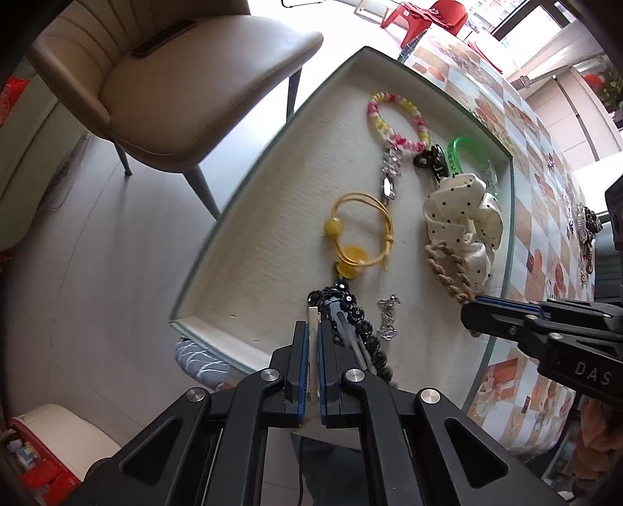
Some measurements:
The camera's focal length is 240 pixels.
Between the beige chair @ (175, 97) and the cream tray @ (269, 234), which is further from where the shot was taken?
The beige chair
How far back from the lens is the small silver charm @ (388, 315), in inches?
~6 in
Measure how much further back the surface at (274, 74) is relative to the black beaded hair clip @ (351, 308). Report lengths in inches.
~7 in
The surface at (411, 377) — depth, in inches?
~6 in
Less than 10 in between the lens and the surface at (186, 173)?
No
